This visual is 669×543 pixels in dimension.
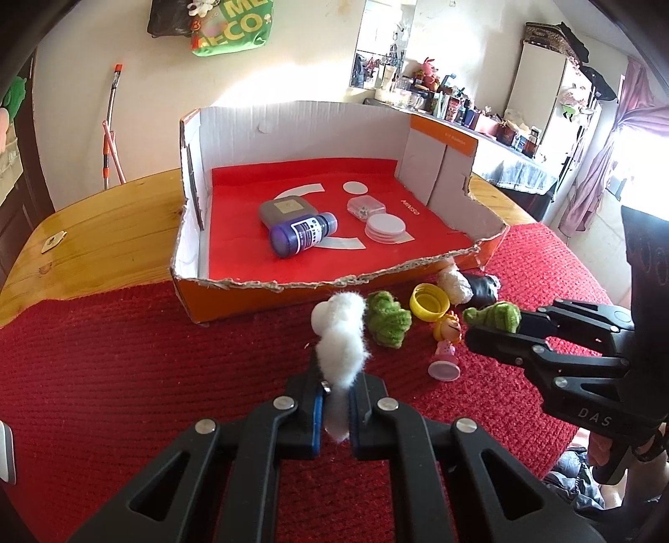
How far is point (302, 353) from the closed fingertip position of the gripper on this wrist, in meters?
0.035

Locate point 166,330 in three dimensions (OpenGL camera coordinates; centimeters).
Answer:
(-11.8, -2.9, -15.1)

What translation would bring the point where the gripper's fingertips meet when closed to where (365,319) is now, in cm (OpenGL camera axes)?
(2.0, 1.5, -3.7)

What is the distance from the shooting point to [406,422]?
0.068 metres

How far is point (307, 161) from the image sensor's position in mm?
306

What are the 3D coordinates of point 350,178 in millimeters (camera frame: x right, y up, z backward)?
(22, 155, -338)

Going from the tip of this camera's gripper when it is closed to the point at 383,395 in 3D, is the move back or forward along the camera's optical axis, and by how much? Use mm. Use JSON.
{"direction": "back", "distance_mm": 45}

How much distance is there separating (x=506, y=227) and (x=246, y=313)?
24.3 centimetres

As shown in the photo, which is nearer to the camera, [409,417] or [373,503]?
[409,417]

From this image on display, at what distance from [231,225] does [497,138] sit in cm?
168.3

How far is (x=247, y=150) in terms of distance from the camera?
26.9 cm

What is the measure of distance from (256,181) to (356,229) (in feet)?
0.496

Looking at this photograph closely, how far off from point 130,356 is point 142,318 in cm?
3.2

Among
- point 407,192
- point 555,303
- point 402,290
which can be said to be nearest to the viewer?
point 555,303

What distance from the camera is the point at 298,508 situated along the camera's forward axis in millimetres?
95

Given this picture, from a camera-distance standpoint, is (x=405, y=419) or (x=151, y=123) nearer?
(x=405, y=419)

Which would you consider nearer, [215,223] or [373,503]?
[373,503]

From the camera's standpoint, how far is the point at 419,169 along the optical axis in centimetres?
32.0

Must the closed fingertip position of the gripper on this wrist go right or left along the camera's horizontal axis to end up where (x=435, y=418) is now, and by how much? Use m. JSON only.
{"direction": "right", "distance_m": 0.063}

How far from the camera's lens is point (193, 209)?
0.681ft

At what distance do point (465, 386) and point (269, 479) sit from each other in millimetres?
151

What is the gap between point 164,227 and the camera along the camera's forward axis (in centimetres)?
23.5

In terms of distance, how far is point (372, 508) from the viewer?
9.8 centimetres

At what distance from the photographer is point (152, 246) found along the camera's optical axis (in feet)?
0.699

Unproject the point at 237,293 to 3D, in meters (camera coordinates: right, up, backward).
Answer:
(-0.055, -0.002, -0.139)

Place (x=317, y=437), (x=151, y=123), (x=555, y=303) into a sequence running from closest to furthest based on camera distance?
(x=317, y=437)
(x=555, y=303)
(x=151, y=123)

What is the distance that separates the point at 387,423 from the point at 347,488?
7.2cm
